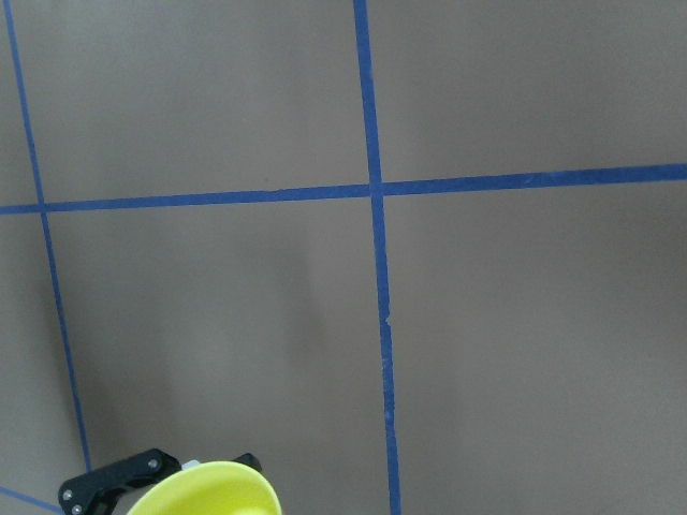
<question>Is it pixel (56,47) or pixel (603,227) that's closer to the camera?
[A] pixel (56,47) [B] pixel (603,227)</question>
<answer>B</answer>
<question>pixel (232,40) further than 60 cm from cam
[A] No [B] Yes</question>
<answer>A</answer>
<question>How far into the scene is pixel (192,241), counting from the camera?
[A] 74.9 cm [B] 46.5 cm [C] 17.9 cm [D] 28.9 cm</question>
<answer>B</answer>
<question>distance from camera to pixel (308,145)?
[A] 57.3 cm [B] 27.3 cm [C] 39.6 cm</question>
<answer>C</answer>
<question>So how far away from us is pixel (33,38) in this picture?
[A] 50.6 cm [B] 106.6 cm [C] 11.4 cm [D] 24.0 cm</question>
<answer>A</answer>
